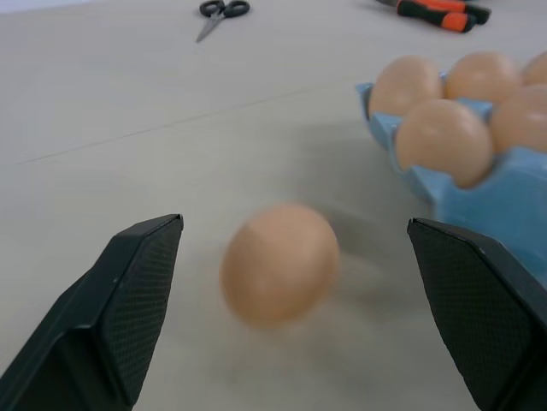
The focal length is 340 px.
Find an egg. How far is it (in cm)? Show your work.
Location: (279, 263)
Opposite edges: (245, 223), (312, 307)
Apparent span = √((312 - 245)² + (307 - 223)²) = 107 px
Physical span ≈ 3.8 cm
Depth = focal length · physical span / apparent span = 340 · 3.8 / 107 = 12.1 cm
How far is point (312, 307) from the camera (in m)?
0.121
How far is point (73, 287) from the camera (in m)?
0.062
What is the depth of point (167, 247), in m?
0.089
